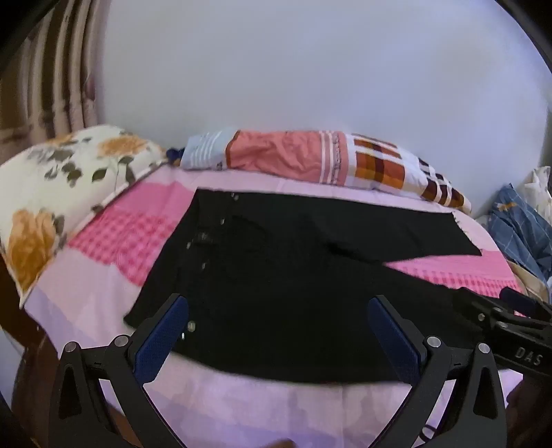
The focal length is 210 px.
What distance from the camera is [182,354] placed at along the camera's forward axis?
0.663 ft

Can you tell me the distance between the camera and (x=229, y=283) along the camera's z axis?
0.896 feet

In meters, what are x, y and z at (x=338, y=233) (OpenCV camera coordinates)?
(0.119, 0.000, 0.396)

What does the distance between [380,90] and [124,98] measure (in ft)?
3.207

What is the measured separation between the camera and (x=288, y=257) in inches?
12.62

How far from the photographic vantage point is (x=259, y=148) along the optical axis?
56.3 centimetres

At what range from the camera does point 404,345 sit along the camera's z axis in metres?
0.064

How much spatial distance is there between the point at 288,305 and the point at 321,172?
41.0cm

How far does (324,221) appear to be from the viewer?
1.398 ft

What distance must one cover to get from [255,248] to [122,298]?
0.737ft

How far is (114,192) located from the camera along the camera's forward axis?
16.29 inches

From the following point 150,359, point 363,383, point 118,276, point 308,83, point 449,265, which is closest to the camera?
point 150,359

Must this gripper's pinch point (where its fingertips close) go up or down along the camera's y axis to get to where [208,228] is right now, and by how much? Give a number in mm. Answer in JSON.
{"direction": "up", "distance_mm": 43}

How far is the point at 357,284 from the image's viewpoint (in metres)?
0.295

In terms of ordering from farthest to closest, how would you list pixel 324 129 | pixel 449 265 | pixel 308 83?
pixel 324 129 > pixel 308 83 > pixel 449 265

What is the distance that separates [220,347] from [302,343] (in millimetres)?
94

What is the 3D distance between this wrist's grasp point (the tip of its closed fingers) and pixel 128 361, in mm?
95

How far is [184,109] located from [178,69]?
0.163 metres

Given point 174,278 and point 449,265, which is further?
point 449,265

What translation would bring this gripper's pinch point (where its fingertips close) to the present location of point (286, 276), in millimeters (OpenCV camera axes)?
(14, 25, 161)

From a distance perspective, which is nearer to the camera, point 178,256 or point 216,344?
point 216,344

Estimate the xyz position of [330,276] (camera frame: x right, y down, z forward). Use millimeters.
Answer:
(80, 63, 303)

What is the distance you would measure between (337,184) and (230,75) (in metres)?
0.499

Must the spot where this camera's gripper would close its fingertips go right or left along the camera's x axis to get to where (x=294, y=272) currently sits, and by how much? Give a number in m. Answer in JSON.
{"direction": "right", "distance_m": 0.026}

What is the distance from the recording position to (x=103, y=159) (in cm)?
40.7

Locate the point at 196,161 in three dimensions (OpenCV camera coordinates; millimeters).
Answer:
(-231, -208, 561)

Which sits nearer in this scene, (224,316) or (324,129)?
(224,316)
